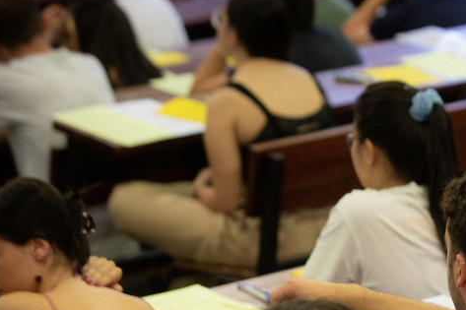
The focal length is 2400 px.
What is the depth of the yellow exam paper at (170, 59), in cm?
1207.8
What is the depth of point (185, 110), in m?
9.59
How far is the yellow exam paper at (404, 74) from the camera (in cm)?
1046.9
